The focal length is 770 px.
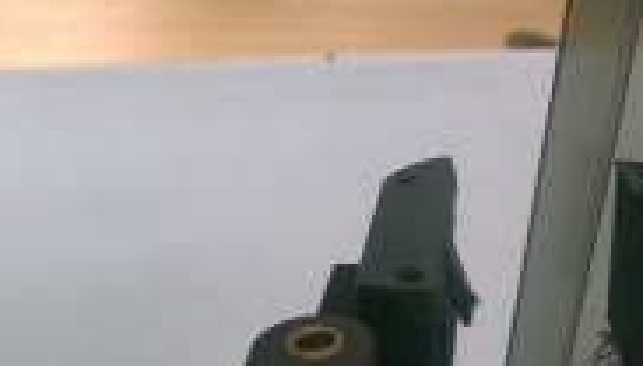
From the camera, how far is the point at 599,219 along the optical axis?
0.358 feet

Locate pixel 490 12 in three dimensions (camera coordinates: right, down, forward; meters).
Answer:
(0.092, -0.092, 0.405)

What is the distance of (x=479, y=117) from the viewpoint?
0.29m

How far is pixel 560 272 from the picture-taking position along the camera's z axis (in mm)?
116

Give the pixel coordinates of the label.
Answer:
[606,360]

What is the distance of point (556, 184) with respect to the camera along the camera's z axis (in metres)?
0.11

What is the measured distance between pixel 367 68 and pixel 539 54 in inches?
3.87

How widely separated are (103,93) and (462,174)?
11.6cm

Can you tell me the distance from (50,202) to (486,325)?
0.392ft

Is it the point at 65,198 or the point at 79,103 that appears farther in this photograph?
the point at 79,103

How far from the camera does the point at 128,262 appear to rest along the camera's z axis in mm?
198

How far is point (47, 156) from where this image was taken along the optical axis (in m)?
0.22

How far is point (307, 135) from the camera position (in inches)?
9.94

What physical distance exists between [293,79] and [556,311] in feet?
0.56

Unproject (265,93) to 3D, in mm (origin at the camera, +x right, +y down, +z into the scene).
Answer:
(-17, -29, 262)

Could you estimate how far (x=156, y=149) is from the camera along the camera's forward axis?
0.751 feet

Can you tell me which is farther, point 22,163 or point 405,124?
point 405,124
